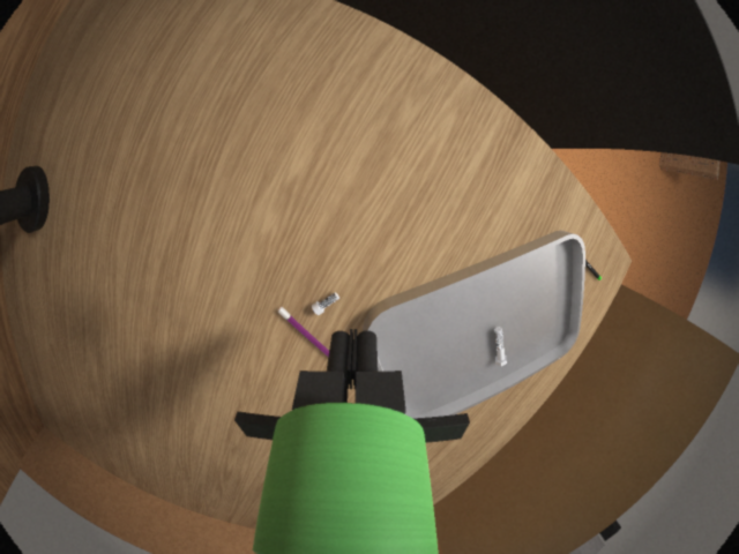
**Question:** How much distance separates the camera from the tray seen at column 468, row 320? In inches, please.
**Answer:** Around 12.2 inches.

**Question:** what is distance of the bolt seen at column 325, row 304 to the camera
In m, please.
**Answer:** Around 0.266 metres.

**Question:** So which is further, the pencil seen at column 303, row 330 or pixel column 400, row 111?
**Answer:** The pencil seen at column 303, row 330.

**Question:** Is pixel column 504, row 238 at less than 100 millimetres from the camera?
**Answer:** No.

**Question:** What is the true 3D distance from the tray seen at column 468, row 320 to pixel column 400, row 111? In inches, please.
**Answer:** Around 9.4 inches.

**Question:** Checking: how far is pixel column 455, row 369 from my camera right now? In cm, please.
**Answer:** Around 33.4 centimetres.

